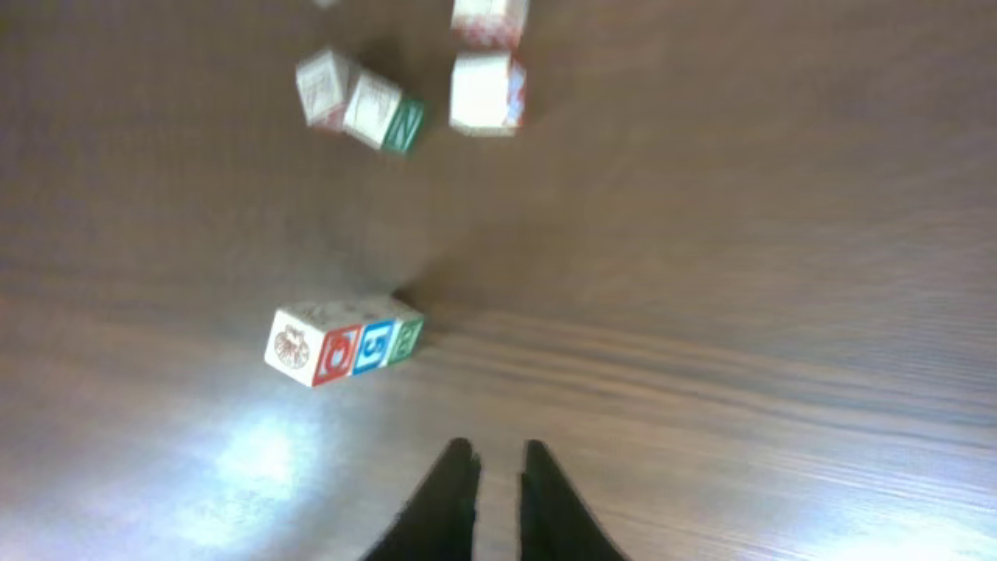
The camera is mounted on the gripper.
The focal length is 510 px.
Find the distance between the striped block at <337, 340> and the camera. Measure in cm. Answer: 24.7 centimetres
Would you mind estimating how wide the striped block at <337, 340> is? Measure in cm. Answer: 3.9 centimetres
